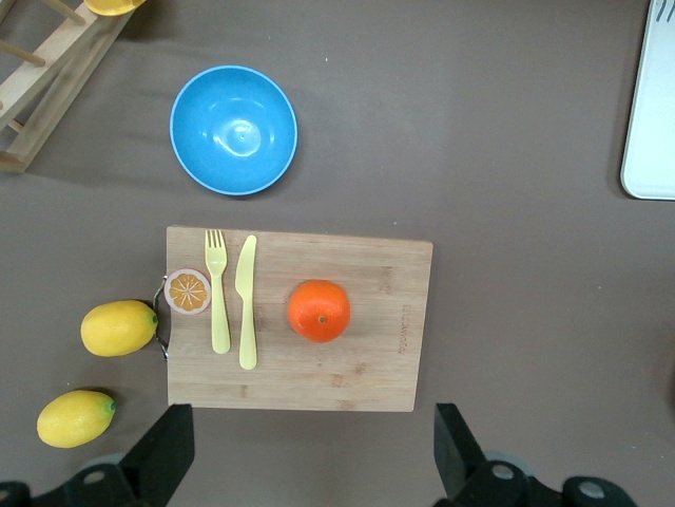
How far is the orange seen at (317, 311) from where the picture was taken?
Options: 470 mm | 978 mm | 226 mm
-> 470 mm
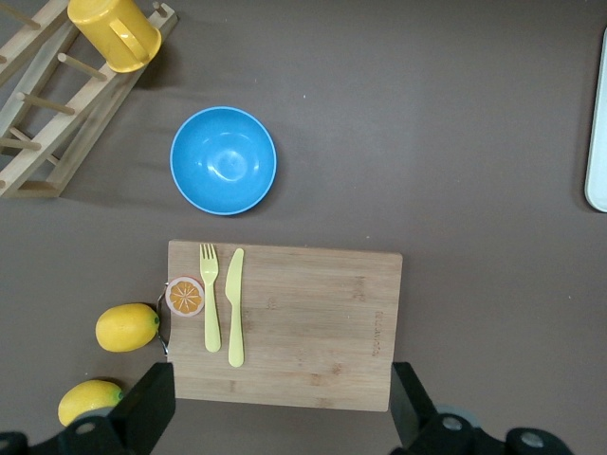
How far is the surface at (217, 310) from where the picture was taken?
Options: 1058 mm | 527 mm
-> 527 mm
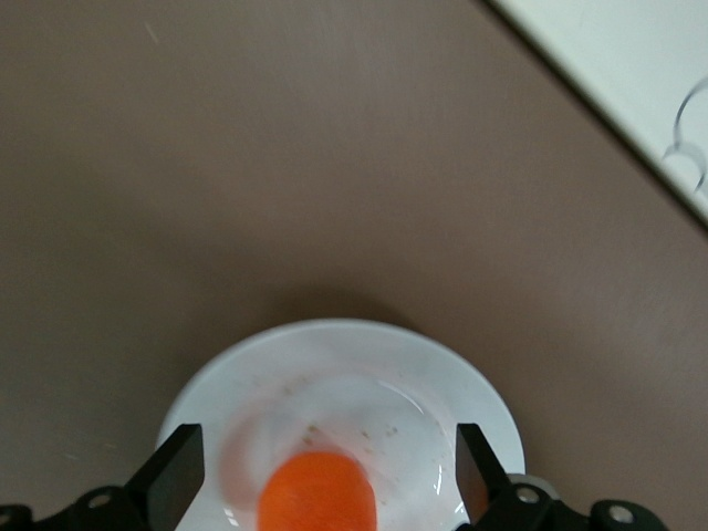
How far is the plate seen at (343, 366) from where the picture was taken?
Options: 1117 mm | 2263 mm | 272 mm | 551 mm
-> 272 mm
